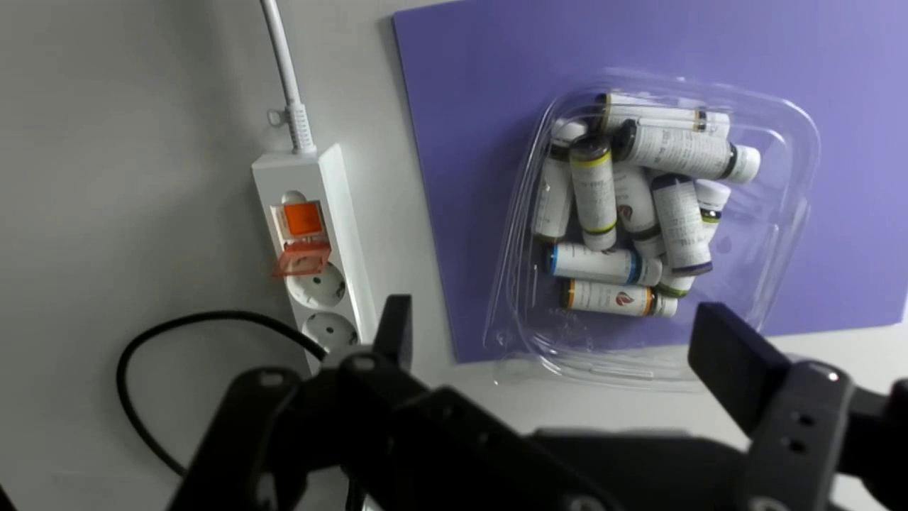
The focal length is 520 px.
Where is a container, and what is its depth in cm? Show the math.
Location: (587, 346)
Opposite edges: (625, 386), (682, 79)
Size in the image = √((682 − 625)² + (386 − 79)²) = 312 px
Physical size ≈ 23.3 cm
Distance from the camera = focal length × physical size / size in the image = 520 × 23.3 / 312 = 38.8 cm
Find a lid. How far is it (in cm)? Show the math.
Location: (745, 169)
Opposite edges: (740, 183), (750, 147)
Size in the image = √((750 − 740)² + (183 − 147)²) = 37 px
Physical size ≈ 2.1 cm
Distance from the camera = focal length × physical size / size in the image = 520 × 2.1 / 37 = 29.5 cm
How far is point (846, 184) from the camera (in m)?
0.340
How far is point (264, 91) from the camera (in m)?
0.340
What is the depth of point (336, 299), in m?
0.363
